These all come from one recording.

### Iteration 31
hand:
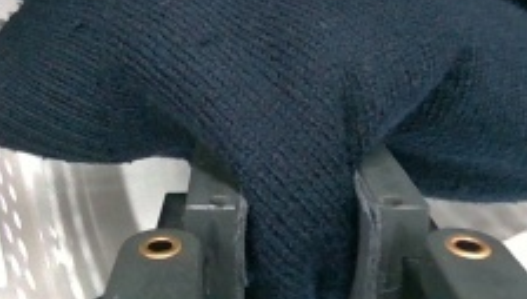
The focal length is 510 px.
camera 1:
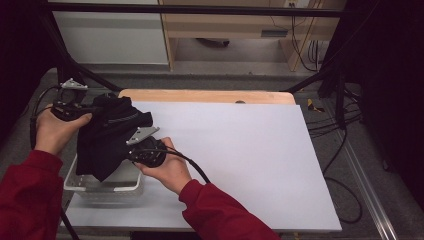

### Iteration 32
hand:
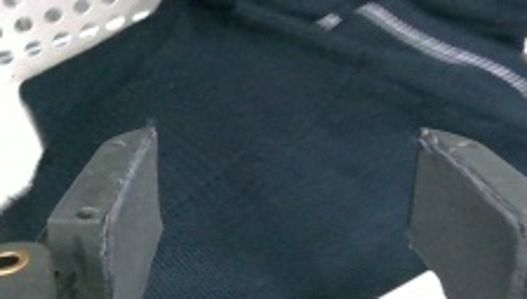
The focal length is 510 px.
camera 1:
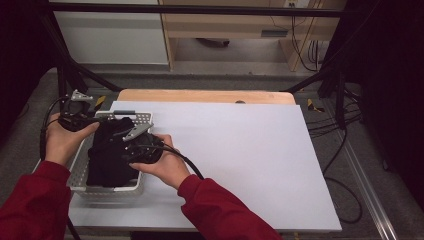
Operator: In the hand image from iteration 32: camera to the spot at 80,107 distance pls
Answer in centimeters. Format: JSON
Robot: {"value_cm": 22.9}
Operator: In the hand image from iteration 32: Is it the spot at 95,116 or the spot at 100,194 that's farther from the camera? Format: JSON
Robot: {"value": "spot at 95,116"}
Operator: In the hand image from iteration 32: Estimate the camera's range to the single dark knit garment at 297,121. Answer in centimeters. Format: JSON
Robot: {"value_cm": 22.1}
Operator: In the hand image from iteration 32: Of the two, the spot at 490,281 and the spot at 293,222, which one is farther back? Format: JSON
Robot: {"value": "spot at 293,222"}
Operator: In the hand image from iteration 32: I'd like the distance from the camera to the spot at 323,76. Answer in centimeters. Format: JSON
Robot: {"value_cm": 23.3}
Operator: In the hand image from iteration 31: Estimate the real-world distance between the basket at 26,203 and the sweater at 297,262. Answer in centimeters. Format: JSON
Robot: {"value_cm": 19.8}
